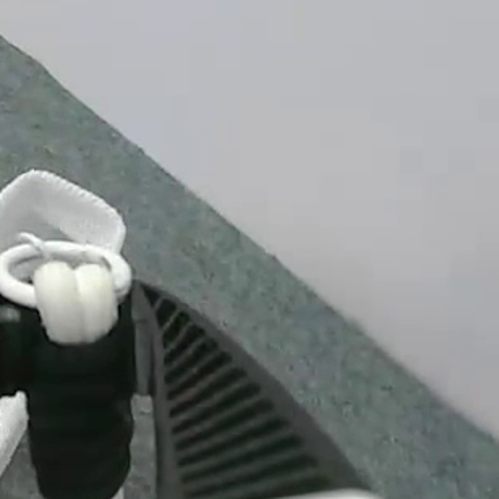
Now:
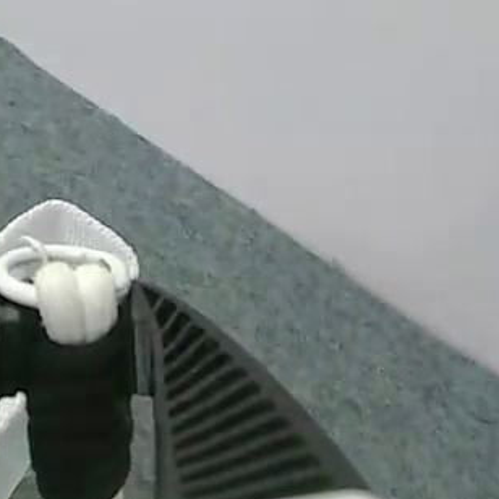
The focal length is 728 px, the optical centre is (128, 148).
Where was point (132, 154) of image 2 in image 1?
[154, 189]
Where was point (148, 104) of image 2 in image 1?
[174, 138]
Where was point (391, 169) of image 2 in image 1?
[422, 230]
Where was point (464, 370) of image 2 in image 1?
[480, 445]
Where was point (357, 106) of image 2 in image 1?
[392, 162]
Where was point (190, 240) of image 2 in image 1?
[207, 284]
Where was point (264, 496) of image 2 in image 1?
on the gripper
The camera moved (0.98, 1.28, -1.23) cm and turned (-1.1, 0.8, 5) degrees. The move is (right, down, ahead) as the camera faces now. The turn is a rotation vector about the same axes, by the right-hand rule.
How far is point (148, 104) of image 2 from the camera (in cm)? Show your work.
Same point in image 1: (174, 138)
Lens distortion: small
Without the rotation = (174, 138) rotated by (1.1, -0.8, -5) degrees = (162, 121)
Parallax in y = 121 - 104 = 17 px
Pixels from centre = 121 - 148 = -27 px
Depth = (focal length * move down - pixels from centre * move ahead) / parallax = (728 * 1.28 - (-27) * (-1.23)) / 17 = (931.84 - 33.21) / 17 = 898.63 / 17 = 52.9 cm
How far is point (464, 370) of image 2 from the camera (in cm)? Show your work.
Same point in image 1: (480, 445)
Lens distortion: small
Without the rotation = (480, 445) rotated by (1.1, -0.8, -5) degrees = (489, 396)
Parallax in y = 396 - 370 = 26 px
Pixels from centre = 396 - 148 = 248 px
Depth = (focal length * move down - pixels from centre * move ahead) / parallax = (728 * 1.28 - 248 * (-1.23)) / 26 = (931.84 - (-305.04)) / 26 = 1236.88 / 26 = 47.6 cm
